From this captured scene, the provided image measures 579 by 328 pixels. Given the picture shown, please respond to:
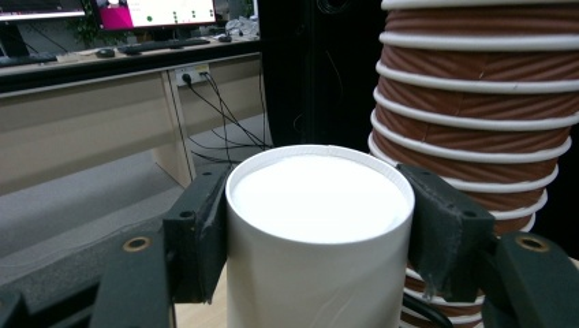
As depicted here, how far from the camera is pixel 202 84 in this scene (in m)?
1.45

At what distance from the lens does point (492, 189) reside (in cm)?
12.2

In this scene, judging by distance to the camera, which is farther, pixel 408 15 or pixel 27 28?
pixel 27 28

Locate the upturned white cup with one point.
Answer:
(318, 231)

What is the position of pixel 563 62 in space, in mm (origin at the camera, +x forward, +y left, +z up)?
(100, -93, 35)

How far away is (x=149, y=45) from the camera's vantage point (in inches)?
57.38

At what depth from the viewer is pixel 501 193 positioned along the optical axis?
0.409ft

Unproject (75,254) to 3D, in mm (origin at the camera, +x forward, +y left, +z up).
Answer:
(1271, 924, -391)

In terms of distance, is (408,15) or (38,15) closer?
(408,15)

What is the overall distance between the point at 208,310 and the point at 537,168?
0.30 m

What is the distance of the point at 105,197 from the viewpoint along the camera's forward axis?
1650 millimetres

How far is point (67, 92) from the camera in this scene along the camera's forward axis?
1133 millimetres

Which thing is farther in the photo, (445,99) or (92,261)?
(92,261)

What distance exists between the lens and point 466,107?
0.11 m

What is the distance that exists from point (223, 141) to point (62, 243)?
3.528 ft

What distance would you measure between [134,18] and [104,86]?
481mm

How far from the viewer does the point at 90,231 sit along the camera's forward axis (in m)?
1.41

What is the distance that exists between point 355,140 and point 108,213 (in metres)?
1.31
